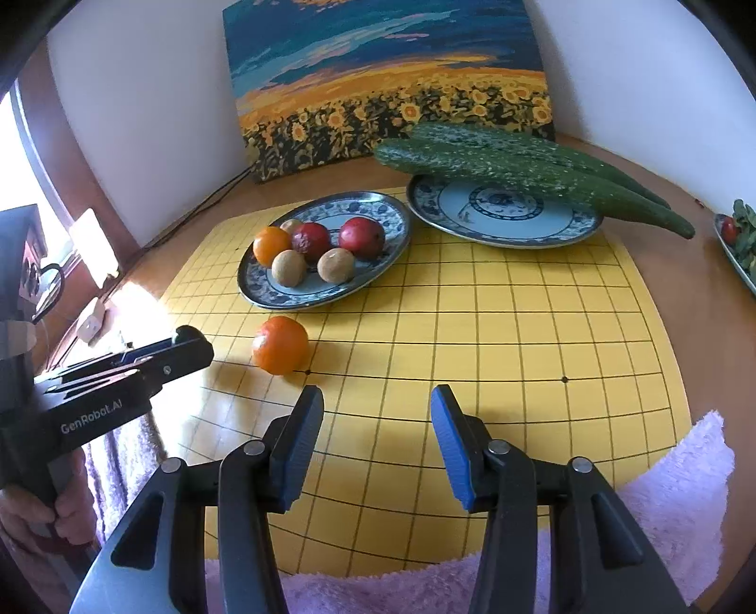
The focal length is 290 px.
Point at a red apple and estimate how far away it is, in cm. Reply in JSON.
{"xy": [311, 239], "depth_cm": 19.7}
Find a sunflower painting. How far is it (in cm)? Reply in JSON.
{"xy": [329, 77], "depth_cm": 31.3}
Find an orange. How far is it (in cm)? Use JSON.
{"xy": [279, 344], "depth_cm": 14.6}
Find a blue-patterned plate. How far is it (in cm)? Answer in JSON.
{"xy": [255, 280], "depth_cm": 21.6}
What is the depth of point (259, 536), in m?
0.04
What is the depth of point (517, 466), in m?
0.07
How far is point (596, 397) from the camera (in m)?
0.11
